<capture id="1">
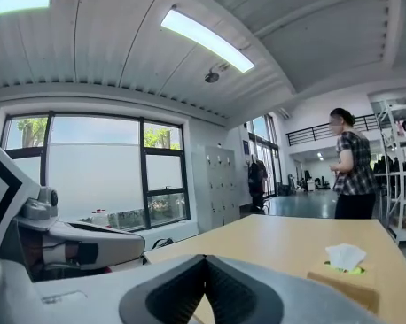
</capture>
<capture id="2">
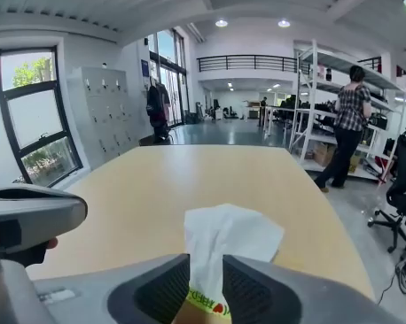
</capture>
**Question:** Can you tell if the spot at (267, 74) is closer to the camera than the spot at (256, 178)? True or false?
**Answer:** false

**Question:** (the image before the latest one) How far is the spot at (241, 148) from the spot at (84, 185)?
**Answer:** 3.83m

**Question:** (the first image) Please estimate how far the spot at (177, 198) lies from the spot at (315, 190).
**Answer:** 5.01m

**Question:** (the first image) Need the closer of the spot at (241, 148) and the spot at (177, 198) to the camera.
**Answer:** the spot at (177, 198)

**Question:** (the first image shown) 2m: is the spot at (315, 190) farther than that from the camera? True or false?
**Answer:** true

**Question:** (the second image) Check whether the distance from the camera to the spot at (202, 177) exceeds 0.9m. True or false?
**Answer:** false

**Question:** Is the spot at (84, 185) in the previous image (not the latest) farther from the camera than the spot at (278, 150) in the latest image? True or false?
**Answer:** true

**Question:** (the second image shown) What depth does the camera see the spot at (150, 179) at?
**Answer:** 0.48m

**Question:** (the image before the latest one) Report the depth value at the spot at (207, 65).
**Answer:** 1.88m

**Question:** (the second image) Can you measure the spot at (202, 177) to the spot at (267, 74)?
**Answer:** 6.61m

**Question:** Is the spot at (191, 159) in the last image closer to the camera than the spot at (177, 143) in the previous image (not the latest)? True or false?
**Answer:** true

